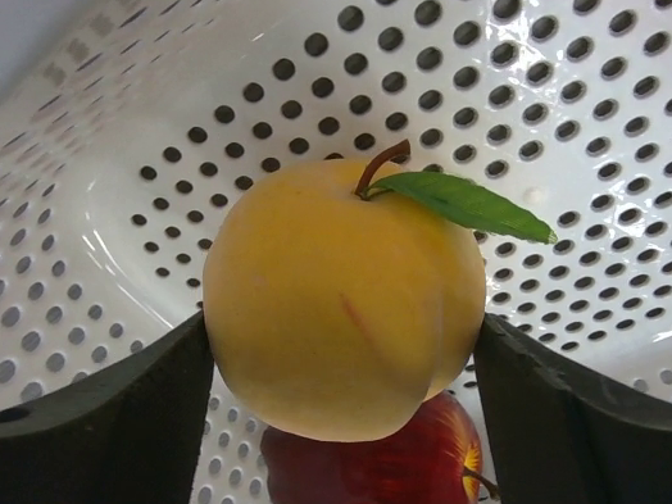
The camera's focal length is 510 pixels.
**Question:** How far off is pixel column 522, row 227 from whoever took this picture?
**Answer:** 0.120 m, roughly.

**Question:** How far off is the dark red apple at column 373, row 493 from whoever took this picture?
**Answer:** 0.170 m, roughly.

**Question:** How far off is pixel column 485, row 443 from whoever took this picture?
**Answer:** 0.235 m, roughly.

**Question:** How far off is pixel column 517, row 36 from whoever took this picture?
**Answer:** 0.135 m, roughly.

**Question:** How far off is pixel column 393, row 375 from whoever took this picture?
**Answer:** 0.113 m, roughly.

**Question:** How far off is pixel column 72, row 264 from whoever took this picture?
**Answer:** 0.183 m, roughly.

